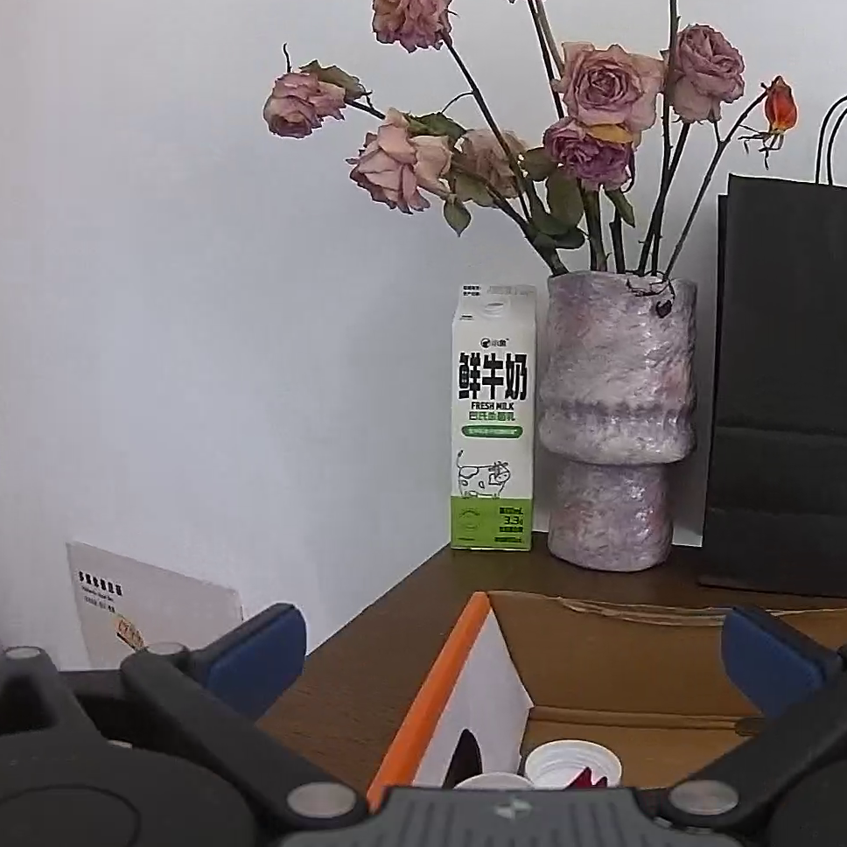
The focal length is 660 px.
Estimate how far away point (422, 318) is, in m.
0.670
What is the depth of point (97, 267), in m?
0.812
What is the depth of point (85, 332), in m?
0.840
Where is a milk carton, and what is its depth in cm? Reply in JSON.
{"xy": [493, 423], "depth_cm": 55.8}
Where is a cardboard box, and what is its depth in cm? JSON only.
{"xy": [609, 655], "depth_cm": 30.9}
